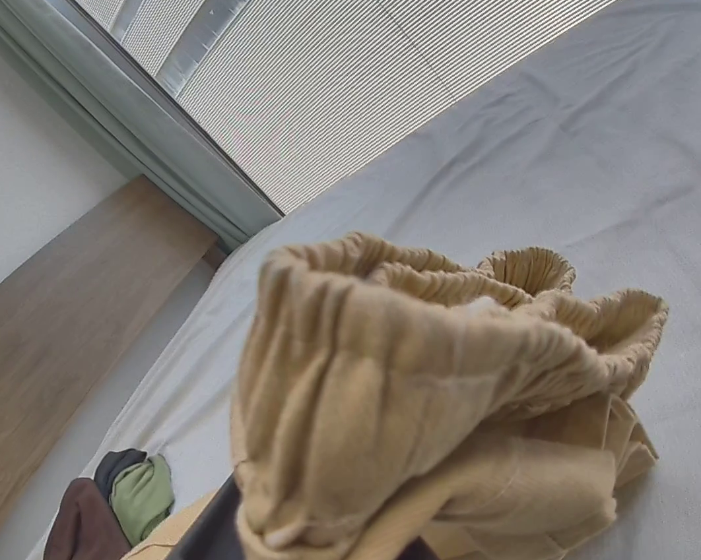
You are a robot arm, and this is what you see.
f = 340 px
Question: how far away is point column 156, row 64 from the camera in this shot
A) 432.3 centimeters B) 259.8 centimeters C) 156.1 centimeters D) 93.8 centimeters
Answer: D

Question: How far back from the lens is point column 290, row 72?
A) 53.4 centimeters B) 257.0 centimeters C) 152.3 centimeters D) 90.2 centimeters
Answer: D

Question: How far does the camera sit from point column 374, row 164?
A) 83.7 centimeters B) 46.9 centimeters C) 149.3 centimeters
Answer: A

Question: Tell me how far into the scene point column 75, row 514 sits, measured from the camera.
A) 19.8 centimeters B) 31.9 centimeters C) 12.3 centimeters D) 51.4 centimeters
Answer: B

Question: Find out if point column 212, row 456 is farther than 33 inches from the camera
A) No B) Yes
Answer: A

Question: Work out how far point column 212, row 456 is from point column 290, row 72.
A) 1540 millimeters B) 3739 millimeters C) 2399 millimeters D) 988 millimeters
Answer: D

